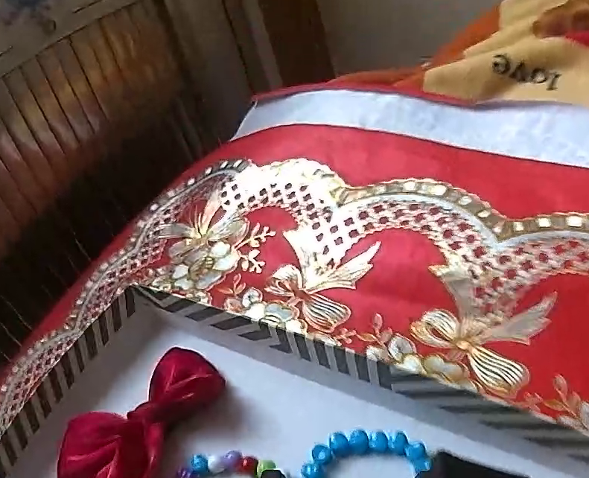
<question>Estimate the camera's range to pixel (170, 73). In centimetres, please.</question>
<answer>55.9 centimetres.</answer>
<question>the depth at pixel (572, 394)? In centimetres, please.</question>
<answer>18.5 centimetres.</answer>
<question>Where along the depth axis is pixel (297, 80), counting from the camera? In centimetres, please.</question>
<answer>69.9 centimetres.</answer>
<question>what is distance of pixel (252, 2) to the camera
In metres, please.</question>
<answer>0.602 metres.</answer>
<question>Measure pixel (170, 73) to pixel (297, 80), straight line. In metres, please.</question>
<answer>0.215 metres.</answer>
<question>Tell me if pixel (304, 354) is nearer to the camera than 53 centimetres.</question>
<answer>Yep.</answer>
